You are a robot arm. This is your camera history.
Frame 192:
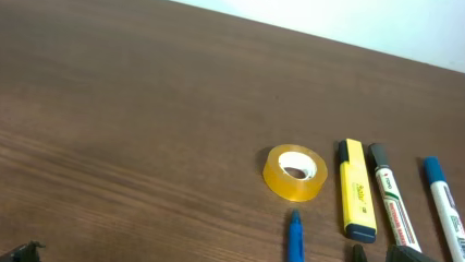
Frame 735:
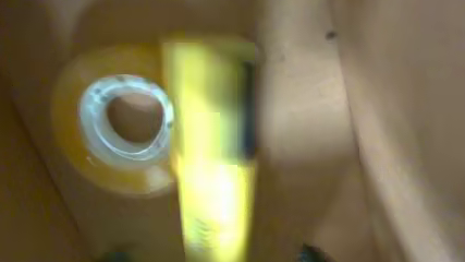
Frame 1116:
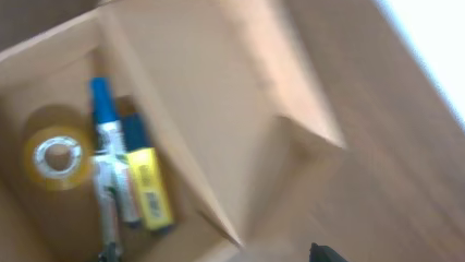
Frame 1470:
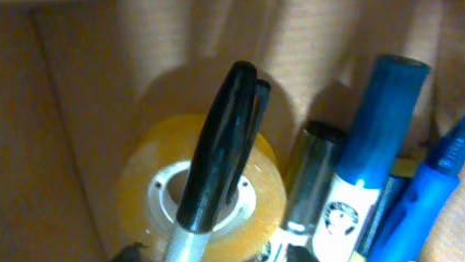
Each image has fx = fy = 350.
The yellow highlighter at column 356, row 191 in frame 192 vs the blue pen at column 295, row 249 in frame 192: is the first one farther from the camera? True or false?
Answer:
true
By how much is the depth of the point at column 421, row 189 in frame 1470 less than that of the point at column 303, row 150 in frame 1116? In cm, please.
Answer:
23.5 cm
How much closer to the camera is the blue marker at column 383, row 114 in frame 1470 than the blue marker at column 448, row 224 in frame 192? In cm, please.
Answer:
20.7 cm
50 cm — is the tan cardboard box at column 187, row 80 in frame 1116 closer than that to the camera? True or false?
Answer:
true
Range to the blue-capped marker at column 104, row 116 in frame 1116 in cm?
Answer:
29.9 cm
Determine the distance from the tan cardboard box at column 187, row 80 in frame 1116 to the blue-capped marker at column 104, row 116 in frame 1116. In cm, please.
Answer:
9.1 cm
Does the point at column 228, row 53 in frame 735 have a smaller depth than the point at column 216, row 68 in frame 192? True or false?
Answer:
true
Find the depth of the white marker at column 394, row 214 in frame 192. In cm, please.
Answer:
30.8 cm
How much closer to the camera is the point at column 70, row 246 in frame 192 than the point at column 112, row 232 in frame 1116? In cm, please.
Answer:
7.9 cm
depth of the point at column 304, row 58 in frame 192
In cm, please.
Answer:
52.8 cm
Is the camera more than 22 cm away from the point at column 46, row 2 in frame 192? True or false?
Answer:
true
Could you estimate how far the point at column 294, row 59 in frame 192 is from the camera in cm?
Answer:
52.2 cm
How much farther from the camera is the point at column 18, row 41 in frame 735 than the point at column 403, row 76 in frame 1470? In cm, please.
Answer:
3.3 cm
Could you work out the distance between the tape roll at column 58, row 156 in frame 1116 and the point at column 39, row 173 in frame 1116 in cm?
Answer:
2.2 cm
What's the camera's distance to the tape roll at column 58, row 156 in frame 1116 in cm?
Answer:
30.5 cm
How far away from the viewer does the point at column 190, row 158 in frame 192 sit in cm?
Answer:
32.8 cm
